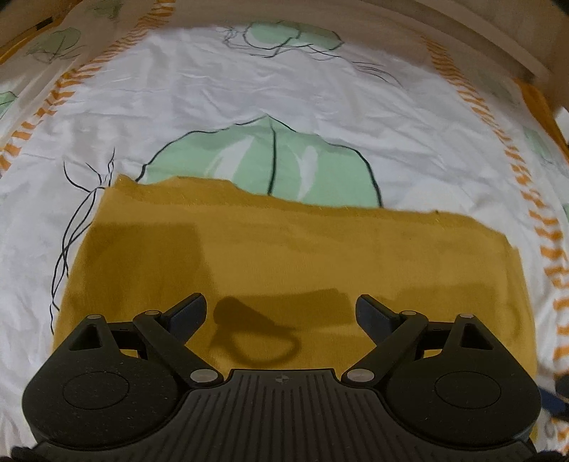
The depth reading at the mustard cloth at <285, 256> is 7.0 in.
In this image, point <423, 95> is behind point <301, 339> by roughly 7.9 in.
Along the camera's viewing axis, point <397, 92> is 12.9 in out.
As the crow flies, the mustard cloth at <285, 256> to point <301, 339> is 2.2 in.
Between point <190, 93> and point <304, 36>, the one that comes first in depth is point <190, 93>.
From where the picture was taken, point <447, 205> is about 8.4 in away.
